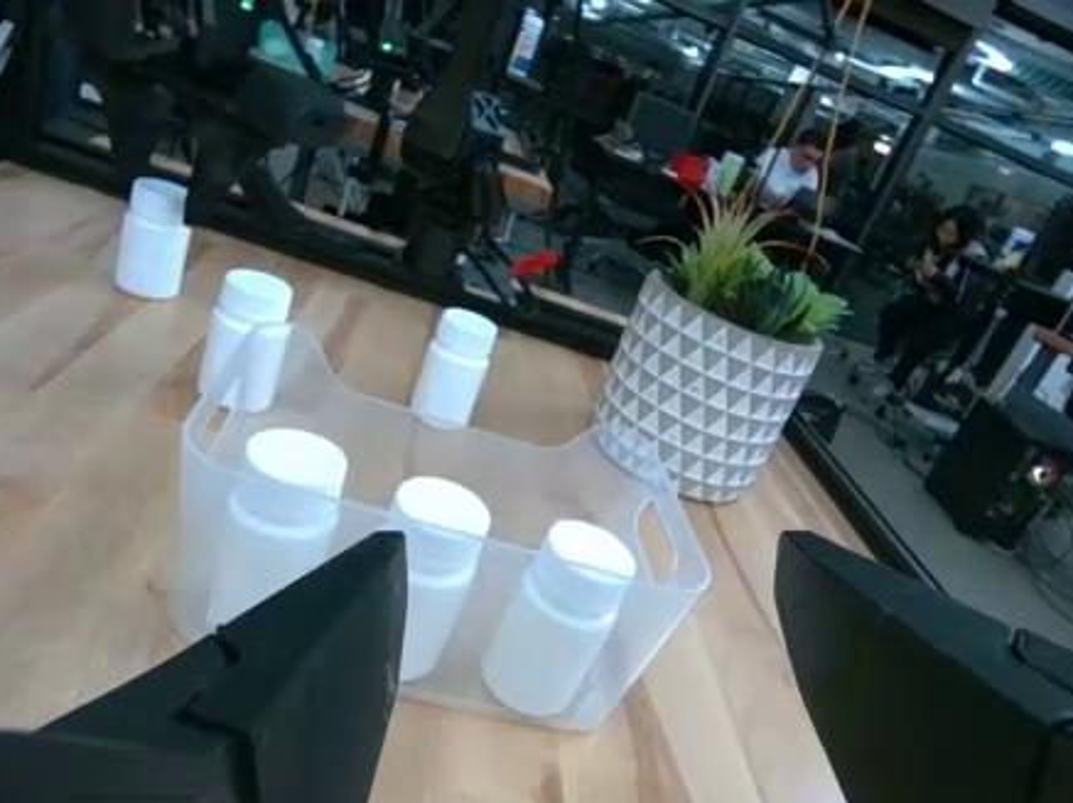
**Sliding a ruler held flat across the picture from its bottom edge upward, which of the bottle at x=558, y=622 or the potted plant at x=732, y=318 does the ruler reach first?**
the bottle

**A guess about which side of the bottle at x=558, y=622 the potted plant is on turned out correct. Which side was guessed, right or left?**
right

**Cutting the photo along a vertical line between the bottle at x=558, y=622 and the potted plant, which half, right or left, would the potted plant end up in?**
right

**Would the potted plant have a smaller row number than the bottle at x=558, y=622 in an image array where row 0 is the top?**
yes

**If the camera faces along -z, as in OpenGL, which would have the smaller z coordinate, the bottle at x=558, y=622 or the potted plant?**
the potted plant

